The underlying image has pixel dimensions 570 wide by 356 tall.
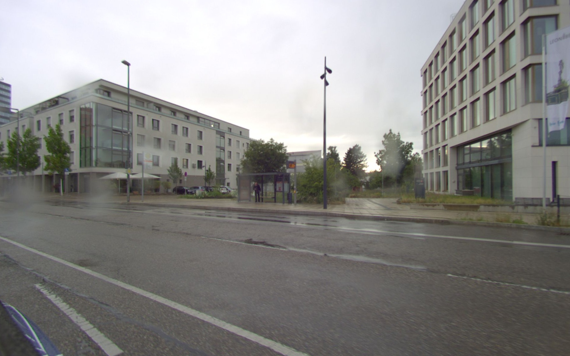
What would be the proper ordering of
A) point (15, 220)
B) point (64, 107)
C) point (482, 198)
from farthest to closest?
point (64, 107), point (482, 198), point (15, 220)

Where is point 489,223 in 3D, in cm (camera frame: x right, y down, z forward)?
(640, 139, 990)

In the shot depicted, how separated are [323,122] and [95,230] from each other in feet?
39.3

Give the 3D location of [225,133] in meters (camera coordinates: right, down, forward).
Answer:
(-14.68, -10.68, 75.31)

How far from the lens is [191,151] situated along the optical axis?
2398 inches

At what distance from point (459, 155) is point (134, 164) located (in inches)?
1816

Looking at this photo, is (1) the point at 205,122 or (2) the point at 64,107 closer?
(2) the point at 64,107

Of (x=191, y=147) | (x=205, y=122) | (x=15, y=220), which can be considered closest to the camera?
(x=15, y=220)

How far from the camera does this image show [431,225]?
10791 mm

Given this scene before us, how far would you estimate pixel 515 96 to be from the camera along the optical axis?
23687 millimetres

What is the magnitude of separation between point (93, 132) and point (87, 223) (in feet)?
116

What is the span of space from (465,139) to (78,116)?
50.4 meters

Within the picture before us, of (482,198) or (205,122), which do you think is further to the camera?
(205,122)

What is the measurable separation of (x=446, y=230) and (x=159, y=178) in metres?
51.1

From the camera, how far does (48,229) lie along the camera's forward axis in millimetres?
10752

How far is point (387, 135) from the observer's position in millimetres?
42560

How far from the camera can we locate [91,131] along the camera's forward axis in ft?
146

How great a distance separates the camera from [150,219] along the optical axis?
13.6 metres

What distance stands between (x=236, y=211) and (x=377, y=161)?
3210 cm

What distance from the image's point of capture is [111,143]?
44.1 meters

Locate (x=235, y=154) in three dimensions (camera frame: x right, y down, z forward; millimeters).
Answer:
(-12506, -5727, 77187)

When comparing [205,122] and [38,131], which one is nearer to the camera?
[38,131]

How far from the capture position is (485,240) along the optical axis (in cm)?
732
